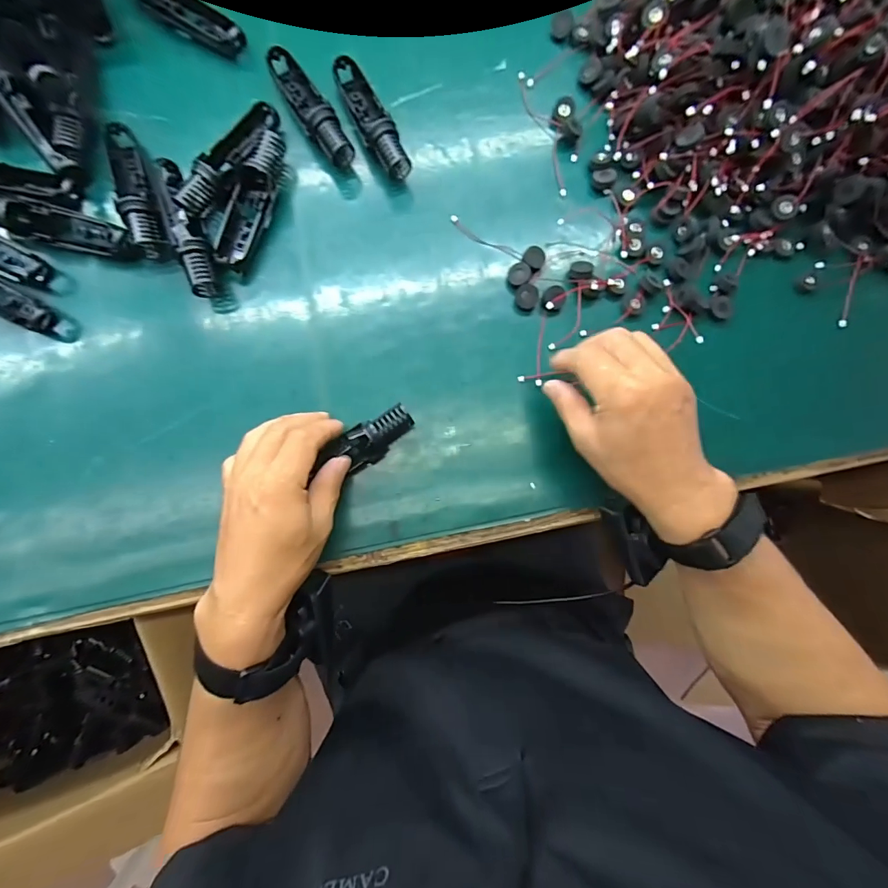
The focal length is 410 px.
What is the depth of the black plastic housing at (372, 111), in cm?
36.7
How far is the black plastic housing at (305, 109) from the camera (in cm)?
36.7
